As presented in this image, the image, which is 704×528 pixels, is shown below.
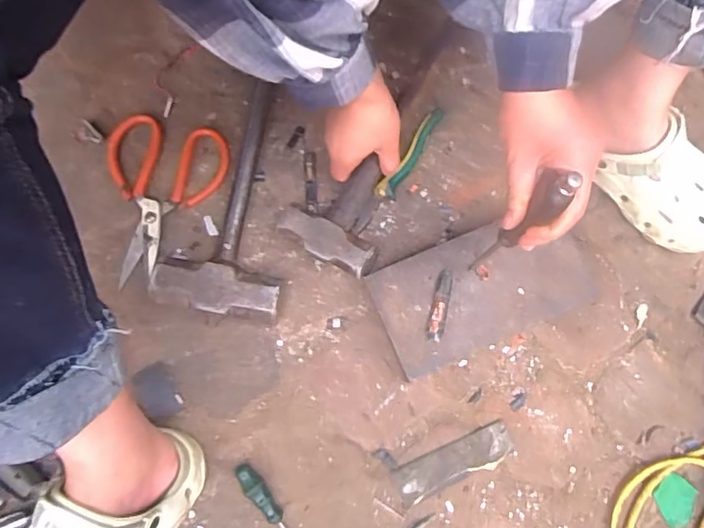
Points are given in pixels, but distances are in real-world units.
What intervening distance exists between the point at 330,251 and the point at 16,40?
0.34 m

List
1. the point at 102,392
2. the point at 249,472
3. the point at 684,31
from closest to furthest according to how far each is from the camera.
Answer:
the point at 102,392 → the point at 684,31 → the point at 249,472

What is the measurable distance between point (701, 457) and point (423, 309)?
357 millimetres

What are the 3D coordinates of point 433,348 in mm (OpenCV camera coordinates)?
(84, 85, 549)

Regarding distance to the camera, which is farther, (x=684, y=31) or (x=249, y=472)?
(x=249, y=472)

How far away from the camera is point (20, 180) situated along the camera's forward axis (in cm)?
30.0

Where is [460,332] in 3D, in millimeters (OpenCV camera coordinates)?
(112, 70, 552)

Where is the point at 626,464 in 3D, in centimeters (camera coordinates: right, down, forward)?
(30.5, 22.2, 57.8)

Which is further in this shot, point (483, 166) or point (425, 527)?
point (483, 166)

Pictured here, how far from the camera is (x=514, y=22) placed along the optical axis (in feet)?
1.26

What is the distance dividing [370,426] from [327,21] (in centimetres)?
39.4

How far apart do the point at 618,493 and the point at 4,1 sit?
0.65 meters

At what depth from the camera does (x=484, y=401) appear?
595 mm

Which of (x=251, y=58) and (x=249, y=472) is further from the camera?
(x=249, y=472)

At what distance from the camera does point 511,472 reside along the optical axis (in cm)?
57.3

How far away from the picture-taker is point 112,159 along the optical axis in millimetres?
632

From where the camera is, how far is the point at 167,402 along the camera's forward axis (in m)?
0.59

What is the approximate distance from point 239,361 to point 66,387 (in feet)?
0.77

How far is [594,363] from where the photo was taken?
60.5 cm

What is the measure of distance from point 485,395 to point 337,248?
22.9 centimetres

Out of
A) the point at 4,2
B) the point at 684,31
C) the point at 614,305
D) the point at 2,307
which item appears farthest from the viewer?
the point at 614,305

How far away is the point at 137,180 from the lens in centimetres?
62.9

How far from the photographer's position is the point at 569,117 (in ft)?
1.28
